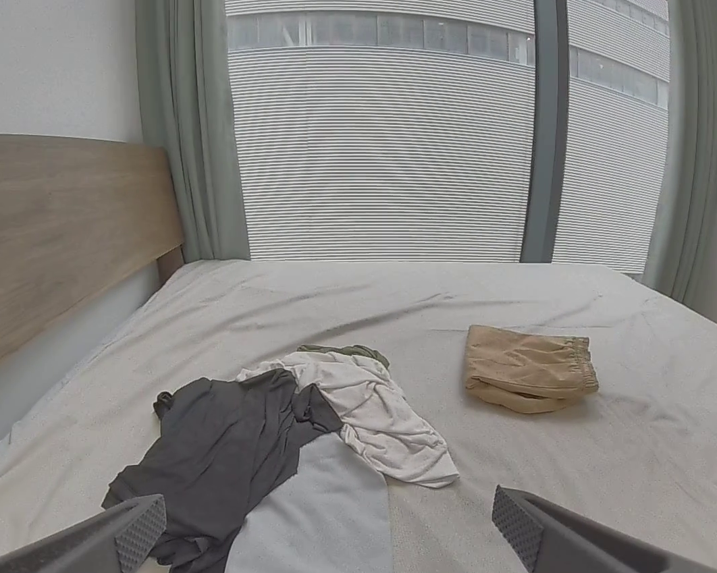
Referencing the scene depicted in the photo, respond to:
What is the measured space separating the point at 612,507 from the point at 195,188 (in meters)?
1.459

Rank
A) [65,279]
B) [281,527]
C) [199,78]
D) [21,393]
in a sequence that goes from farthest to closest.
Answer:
1. [199,78]
2. [65,279]
3. [21,393]
4. [281,527]

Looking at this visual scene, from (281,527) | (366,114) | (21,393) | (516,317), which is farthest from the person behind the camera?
(366,114)

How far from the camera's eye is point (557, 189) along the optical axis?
147.6 centimetres

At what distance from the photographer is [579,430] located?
487 mm

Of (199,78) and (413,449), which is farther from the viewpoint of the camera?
(199,78)

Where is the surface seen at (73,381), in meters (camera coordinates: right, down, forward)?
(-0.522, 0.165, 0.500)

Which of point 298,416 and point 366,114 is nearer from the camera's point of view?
point 298,416

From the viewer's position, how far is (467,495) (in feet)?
1.246

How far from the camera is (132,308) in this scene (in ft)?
3.274

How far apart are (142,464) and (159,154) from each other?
117.7 centimetres

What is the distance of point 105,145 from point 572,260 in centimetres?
194.2

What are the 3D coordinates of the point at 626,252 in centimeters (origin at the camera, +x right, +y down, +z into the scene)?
(140.6, -20.7, 161.1)

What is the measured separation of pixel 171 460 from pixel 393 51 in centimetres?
159.7

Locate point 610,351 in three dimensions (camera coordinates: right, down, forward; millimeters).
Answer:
(607, 140, 735)

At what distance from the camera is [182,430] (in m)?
0.408

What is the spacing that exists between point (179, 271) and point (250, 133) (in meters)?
0.648

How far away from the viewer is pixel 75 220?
0.648 metres

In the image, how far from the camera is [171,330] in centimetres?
74.0

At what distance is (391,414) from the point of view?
18.47 inches

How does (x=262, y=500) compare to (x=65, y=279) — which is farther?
(x=65, y=279)

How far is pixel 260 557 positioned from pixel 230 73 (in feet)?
5.235

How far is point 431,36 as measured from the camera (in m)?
1.334
